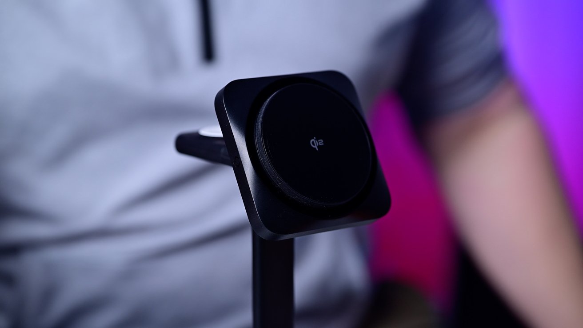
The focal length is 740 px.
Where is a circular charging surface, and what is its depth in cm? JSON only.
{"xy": [313, 146], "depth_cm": 30.7}
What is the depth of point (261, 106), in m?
0.309
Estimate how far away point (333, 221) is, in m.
0.303
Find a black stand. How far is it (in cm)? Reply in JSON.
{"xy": [263, 250], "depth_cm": 33.0}
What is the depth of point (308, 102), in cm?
31.6
